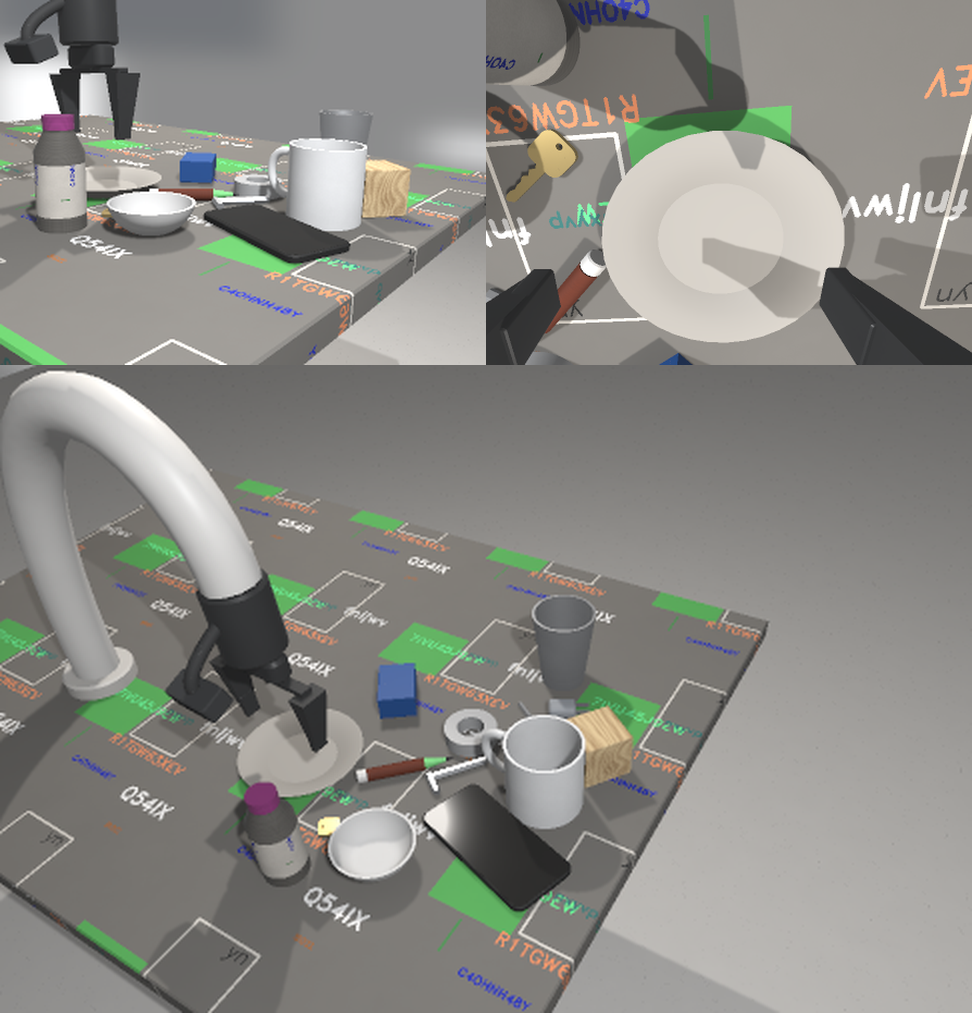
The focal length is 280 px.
**How far does the camera sit from the key at (546, 161) (inches)? No need to be exact.**
6

**I want to know how far the marker at (578, 282) is from the camera. [inches] No need to be exact.**
6

**How far do you reckon the point at (759, 59) is from the key at (546, 161) (inches)? No need to be exact.**
5

**In terms of depth, which comes first from the camera: the point at (876, 173) or the point at (850, 28)?**
point at (850, 28)

